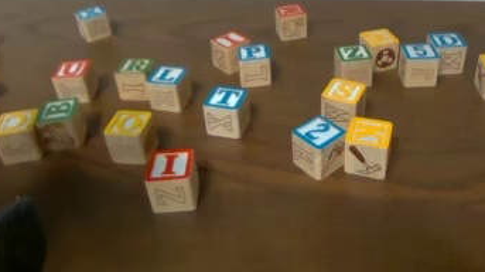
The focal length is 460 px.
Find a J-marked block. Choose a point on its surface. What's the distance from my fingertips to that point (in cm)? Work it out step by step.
Where the fingertips would meet: at (270, 242), depth: about 9.5 cm
J-marked block: at (318, 138), depth: about 32.4 cm
Forward = object depth - fingertip depth = 32.4 - 9.5 = 22.9 cm
Right of the fingertips: about 3.4 cm
Down from the fingertips: about 1.1 cm
Total distance = sqrt(forward^2 + right^2 + down^2) = sqrt(22.9^2 + 3.4^2 + 1.1^2) = 23.2 cm
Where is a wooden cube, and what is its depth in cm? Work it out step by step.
Location: (170, 180)
Edges: (172, 150), (172, 211)
Size in pixels = 211 - 150 = 61 px
True size: about 4.1 cm
Depth = focal length * true size / size in pixels = 460 * 4.1 / 61 = 30.9 cm
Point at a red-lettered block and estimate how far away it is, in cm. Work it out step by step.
Location: (72, 75)
Edges: (53, 81), (96, 81)
Size in pixels = 96 - 53 = 43 px
True size: about 3.9 cm
Depth = focal length * true size / size in pixels = 460 * 3.9 / 43 = 41.7 cm
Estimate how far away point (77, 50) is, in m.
0.53
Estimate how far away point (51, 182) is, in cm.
34.5
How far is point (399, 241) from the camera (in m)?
0.29
